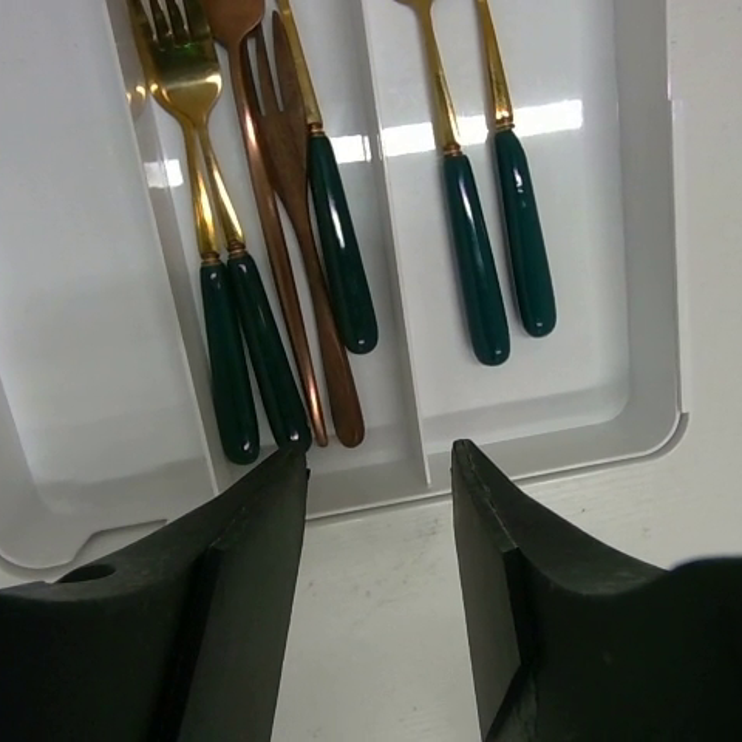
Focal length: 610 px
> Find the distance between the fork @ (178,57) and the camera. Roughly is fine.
8 inches
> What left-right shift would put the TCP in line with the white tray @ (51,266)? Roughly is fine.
left by 5 inches
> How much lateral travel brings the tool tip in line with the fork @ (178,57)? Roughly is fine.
left by 3 inches
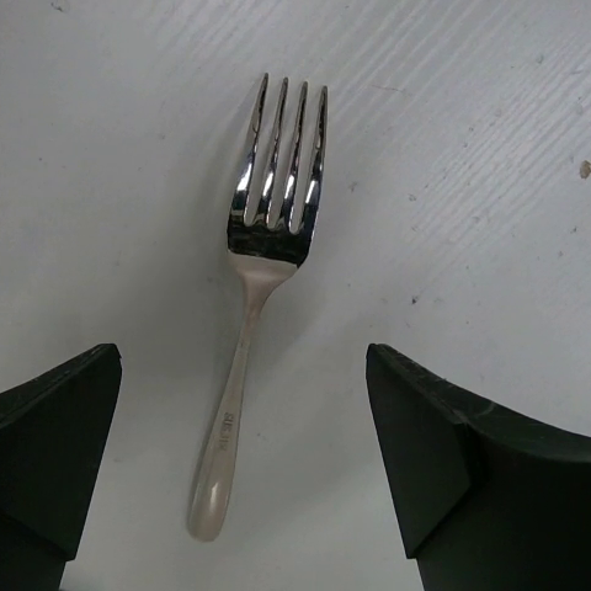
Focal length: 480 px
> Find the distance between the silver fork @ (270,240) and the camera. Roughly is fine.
6 inches
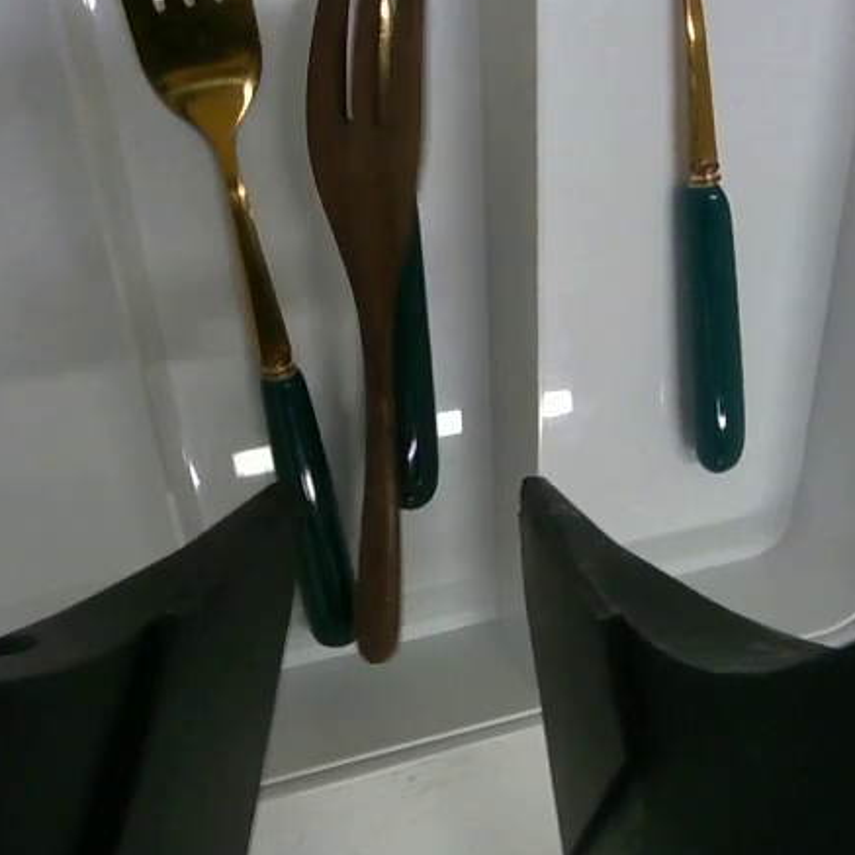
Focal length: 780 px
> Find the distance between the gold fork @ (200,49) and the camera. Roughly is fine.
6 inches
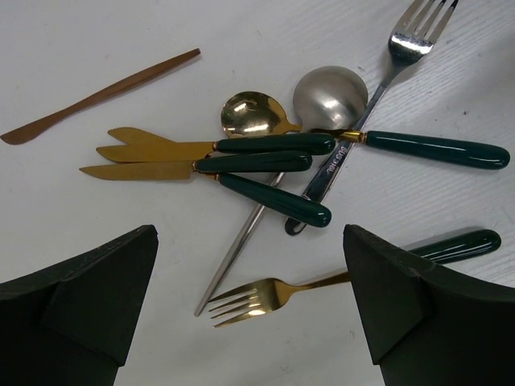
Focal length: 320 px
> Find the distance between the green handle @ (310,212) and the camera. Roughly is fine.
8 inches
